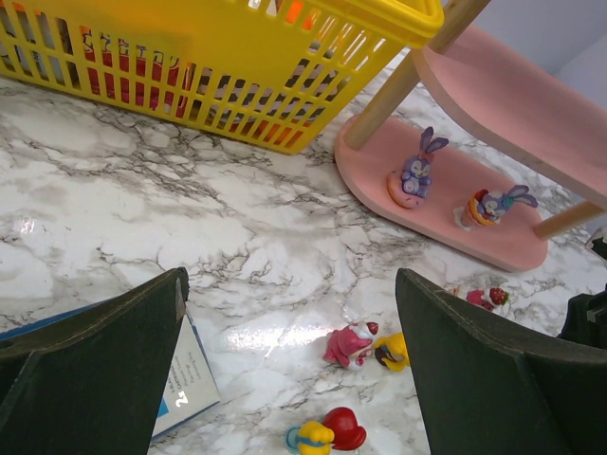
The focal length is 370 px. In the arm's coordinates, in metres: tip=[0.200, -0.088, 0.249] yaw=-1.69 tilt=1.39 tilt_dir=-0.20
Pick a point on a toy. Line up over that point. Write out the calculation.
Toy: pixel (408, 187)
Where the gripper would land: (199, 359)
Error right in the picture ≈ 0.230 m
Error up in the picture ≈ 0.226 m
Picture right, in the arm's axes = (cos(yaw), sin(yaw)) = (cos(-1.69), sin(-1.69)) = (-0.119, -0.993)
Picture up, in the arm's axes = (-sin(yaw), cos(yaw)) = (0.993, -0.119)
Move = error right · picture right + error up · picture up = 0.230 · (-0.119, -0.993) + 0.226 · (0.993, -0.119) = (0.197, -0.255) m
Target = tip + move = (0.200, -0.088) + (0.197, -0.255) = (0.397, -0.343) m
Length of the move = √(0.197² + (-0.255)²) = 0.322 m
Lined up already (within 0.02 m)? 0.322 ≥ 0.02, so no
